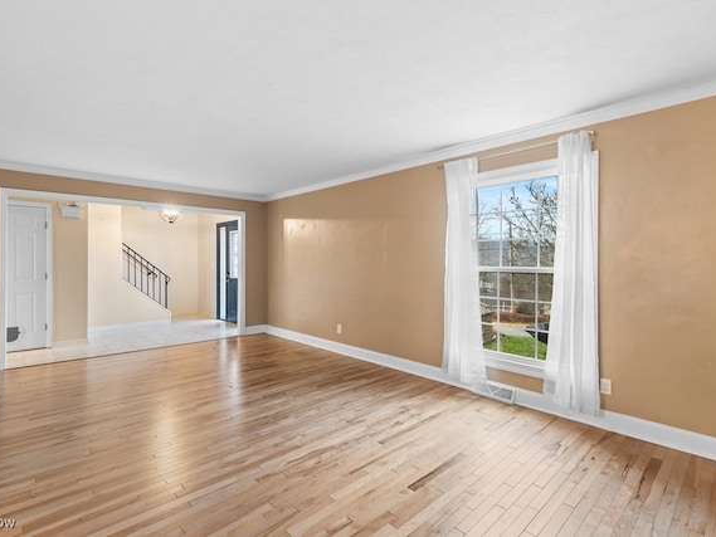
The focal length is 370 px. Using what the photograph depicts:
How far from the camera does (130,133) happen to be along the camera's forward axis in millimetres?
3585

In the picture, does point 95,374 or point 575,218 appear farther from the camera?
point 95,374

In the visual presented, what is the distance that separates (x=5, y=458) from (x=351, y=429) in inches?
96.9

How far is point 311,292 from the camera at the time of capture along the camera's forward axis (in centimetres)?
615

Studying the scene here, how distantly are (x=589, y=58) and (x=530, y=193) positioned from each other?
151 centimetres

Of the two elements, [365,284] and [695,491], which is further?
[365,284]

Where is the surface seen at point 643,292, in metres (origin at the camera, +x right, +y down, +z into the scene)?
(2.24, 0.19, 2.95)

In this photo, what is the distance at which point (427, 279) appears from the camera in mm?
4454

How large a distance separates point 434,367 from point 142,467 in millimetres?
3045

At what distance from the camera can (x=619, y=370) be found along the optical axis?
305 centimetres

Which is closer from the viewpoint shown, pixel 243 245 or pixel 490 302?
pixel 490 302

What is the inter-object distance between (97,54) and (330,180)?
371cm

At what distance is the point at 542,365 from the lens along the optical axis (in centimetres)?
353

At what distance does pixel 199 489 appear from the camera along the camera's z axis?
219 centimetres

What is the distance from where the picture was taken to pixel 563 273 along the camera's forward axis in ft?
10.7

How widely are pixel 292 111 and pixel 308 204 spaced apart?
313 cm

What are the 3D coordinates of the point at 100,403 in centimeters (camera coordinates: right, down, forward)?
(-251, 131, 352)

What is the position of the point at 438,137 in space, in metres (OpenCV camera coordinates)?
(0.82, -1.35, 3.82)

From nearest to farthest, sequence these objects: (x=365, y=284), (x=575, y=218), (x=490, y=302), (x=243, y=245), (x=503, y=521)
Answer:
(x=503, y=521), (x=575, y=218), (x=490, y=302), (x=365, y=284), (x=243, y=245)

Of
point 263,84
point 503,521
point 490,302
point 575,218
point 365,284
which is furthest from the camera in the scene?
point 365,284

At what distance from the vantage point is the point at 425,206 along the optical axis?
14.6 feet

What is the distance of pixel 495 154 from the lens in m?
3.84

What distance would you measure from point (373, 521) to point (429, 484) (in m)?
0.50
